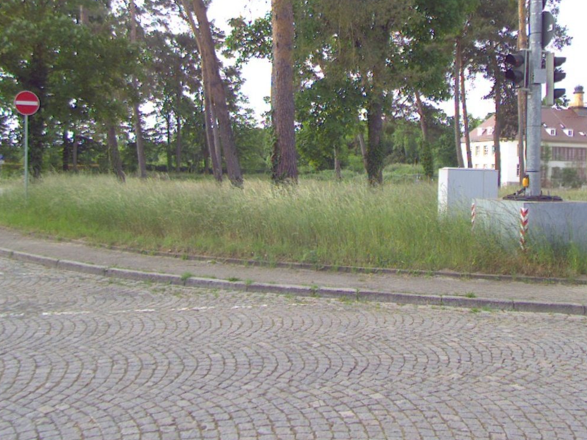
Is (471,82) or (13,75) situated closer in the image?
(13,75)

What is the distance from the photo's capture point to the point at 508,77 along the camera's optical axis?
9.72 meters

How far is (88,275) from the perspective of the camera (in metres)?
9.03

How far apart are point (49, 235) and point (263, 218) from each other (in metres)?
5.00

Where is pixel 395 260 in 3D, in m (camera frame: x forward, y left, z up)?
(9.32, -1.60, -0.60)

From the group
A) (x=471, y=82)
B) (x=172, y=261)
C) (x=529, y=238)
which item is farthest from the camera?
(x=471, y=82)

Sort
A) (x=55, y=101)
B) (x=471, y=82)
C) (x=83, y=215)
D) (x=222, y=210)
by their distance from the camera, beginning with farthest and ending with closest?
(x=471, y=82), (x=55, y=101), (x=83, y=215), (x=222, y=210)

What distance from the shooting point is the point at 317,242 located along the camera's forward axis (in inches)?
395

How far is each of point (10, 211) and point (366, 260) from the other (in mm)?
9696

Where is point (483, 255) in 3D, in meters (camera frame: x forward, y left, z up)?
(9.16, -2.90, -0.51)

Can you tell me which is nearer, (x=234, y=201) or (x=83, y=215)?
(x=234, y=201)

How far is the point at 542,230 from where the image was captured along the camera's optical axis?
9321mm

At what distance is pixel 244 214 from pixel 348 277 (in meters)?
2.85

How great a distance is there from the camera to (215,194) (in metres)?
11.4

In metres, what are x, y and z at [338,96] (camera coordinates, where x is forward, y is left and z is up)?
(20.78, -1.61, 4.25)

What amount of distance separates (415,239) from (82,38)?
11.8 meters

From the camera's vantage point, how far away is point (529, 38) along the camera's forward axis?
968 centimetres

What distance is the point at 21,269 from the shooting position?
363 inches

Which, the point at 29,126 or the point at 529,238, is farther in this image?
the point at 29,126

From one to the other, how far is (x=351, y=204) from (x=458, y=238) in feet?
7.52

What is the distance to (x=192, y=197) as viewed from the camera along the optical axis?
38.4 feet

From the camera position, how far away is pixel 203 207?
11.6 meters

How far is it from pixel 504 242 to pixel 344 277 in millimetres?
2556
